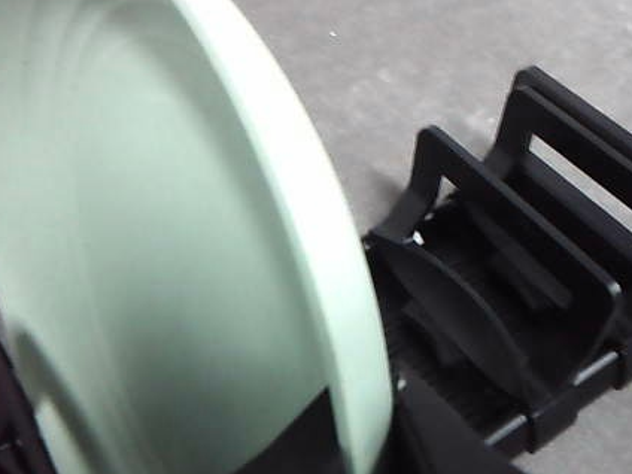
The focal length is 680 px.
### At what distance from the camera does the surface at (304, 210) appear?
96 mm

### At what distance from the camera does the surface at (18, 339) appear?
223 mm

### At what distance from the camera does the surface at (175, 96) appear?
163 mm

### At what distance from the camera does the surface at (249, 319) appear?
158 mm

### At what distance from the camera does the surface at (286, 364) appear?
150 mm

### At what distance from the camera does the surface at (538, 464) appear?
255 mm

